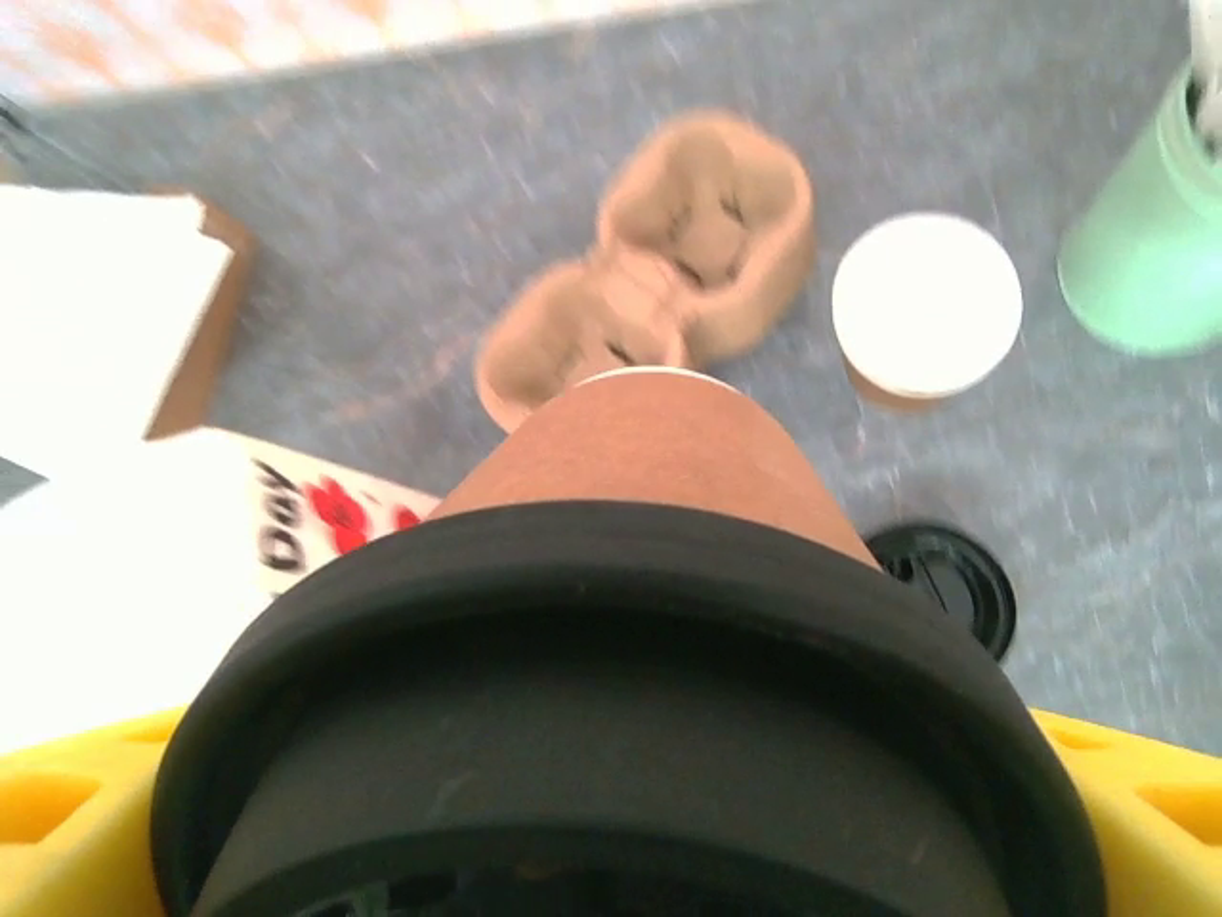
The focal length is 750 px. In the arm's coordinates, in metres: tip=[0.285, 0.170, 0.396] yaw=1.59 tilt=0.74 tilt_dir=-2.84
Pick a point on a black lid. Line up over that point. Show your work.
Black lid: pixel (936, 558)
Where the gripper would land: (621, 733)
Gap right in the image: about 0.089 m
Gap up in the image: about 0.053 m
Image right, in the arm's axes = (cos(yaw), sin(yaw)) = (cos(1.59), sin(1.59)) = (-0.019, 1.000)
Image up, in the arm's axes = (-sin(yaw), cos(yaw)) = (-1.000, -0.019)
Move = gap right * image right + gap up * image up = 0.089 * (-0.019, 1.000) + 0.053 * (-1.000, -0.019) = (-0.055, 0.088) m
New position = tip + move = (0.285, 0.170) + (-0.055, 0.088) = (0.230, 0.258) m
Distance to move = sqrt((-0.055)^2 + 0.088^2) = 0.104 m
Lined up before moving (within 0.02 m)? 0.104 >= 0.02, so no
